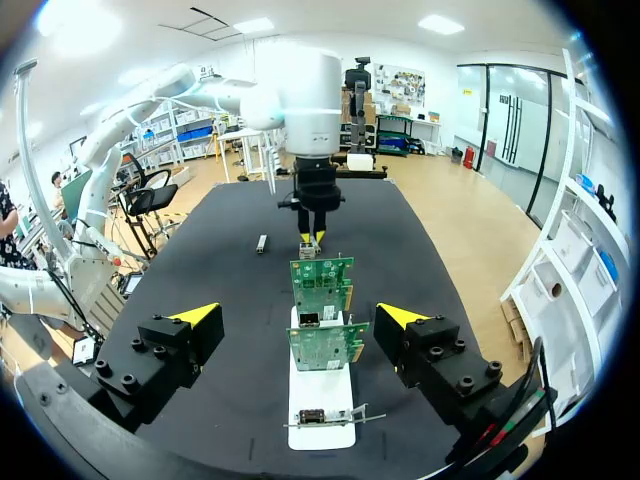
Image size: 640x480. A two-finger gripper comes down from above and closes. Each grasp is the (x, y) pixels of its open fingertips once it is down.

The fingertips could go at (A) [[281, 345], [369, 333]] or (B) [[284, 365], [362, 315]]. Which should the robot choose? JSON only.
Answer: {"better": "A", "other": "slips"}

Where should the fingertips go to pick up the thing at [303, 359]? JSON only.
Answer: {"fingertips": [[275, 340], [376, 341]]}

